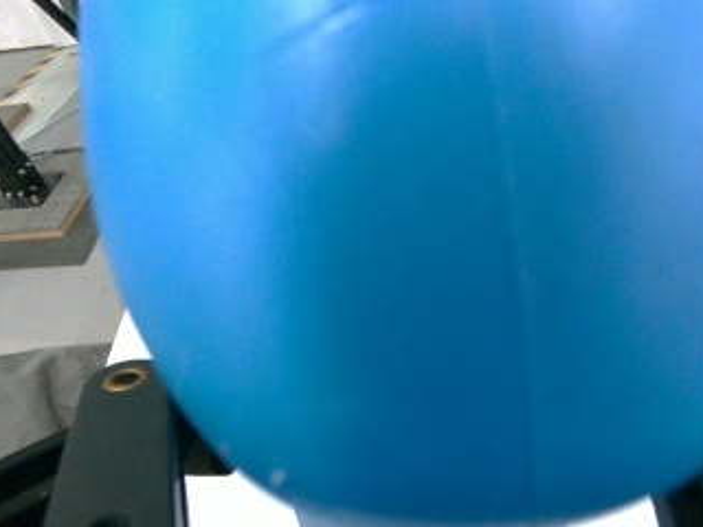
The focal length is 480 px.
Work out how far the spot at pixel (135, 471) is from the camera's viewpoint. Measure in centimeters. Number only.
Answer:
6.1
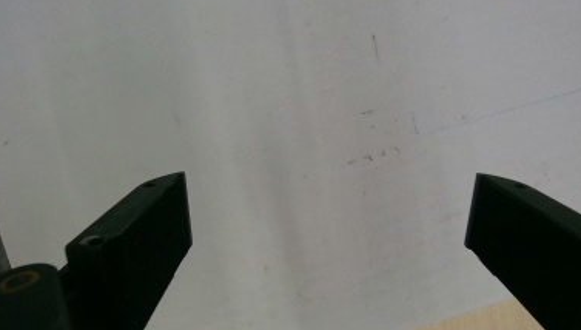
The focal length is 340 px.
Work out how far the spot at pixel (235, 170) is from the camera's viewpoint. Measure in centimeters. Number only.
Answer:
19.9
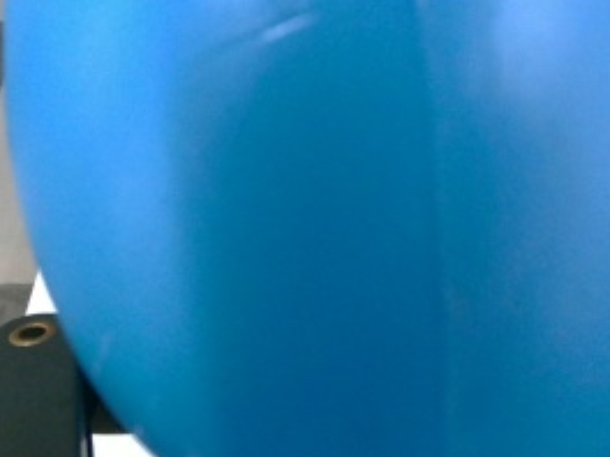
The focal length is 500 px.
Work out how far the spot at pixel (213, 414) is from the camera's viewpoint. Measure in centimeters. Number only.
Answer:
5.9
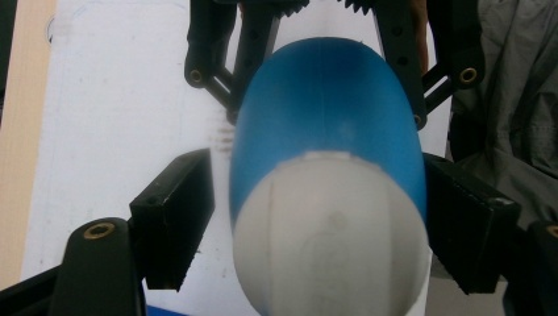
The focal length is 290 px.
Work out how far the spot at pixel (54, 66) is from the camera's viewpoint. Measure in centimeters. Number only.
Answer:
38.1
